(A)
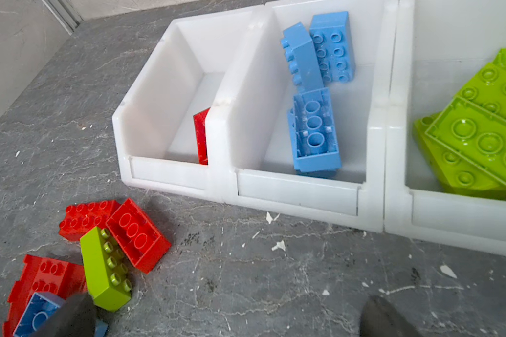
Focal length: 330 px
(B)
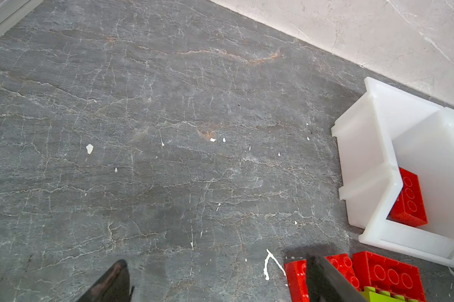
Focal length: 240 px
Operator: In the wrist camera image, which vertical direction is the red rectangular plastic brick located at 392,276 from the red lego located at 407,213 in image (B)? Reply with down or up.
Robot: down
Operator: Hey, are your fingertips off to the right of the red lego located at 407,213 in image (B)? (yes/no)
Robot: No
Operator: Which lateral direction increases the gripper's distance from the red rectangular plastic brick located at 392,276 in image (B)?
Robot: left
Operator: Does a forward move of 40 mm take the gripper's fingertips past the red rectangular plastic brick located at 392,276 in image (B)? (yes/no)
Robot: No
